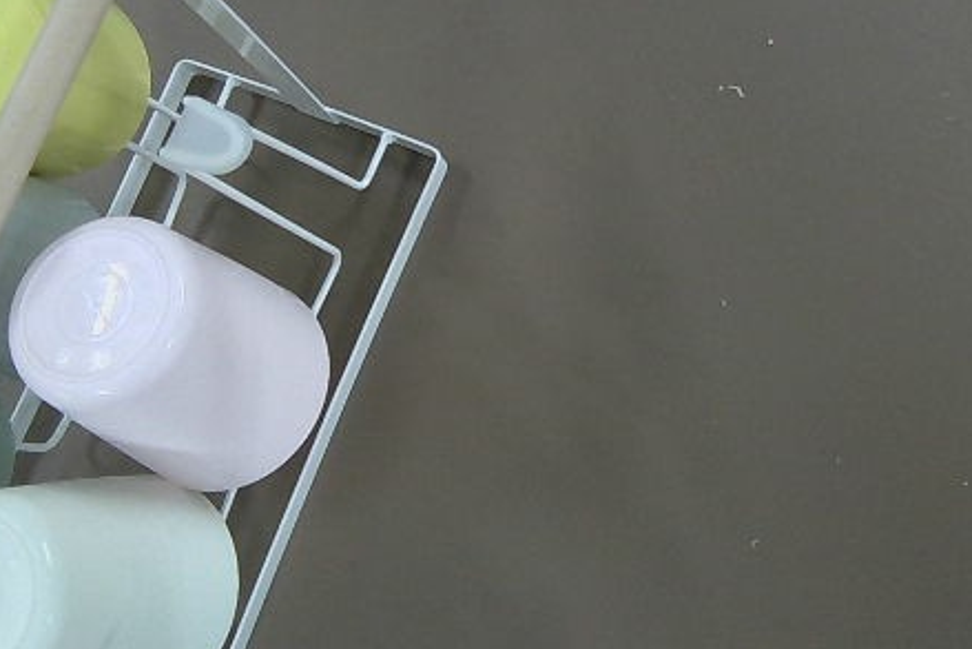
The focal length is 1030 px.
In reality, the cup at (158, 342) is 0.063 meters wide.
Measured end to end, the cup at (158, 342) is approximately 0.100 meters.
